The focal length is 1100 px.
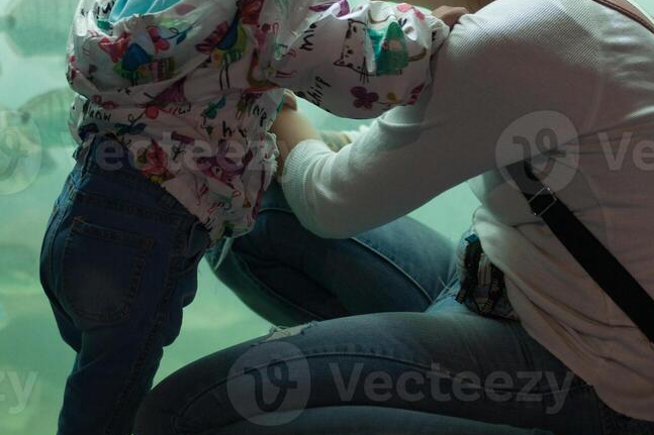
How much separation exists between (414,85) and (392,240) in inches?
19.7

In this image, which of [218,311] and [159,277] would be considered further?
[218,311]

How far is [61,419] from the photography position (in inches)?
62.9

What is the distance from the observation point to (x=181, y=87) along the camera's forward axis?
1.46m

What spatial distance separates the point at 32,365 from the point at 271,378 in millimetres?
948

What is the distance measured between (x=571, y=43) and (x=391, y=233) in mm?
567

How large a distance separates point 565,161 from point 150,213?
21.7 inches

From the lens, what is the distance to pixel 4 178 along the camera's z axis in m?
2.19

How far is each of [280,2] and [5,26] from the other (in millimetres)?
933

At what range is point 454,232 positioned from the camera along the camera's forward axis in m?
2.45

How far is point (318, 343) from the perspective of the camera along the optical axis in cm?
149

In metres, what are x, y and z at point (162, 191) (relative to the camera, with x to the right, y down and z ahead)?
(-0.22, -0.04, 1.49)

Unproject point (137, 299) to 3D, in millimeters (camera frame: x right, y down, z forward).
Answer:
(-255, 110, 1498)

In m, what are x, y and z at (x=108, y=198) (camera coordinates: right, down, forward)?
(-0.29, -0.03, 1.49)

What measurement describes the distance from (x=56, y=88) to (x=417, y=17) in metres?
1.08

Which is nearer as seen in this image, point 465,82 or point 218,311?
point 465,82

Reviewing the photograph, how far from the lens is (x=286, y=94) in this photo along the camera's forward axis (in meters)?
1.68

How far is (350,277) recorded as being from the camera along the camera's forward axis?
1.75 meters

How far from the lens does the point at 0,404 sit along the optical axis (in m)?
2.21

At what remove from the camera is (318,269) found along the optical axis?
70.0 inches
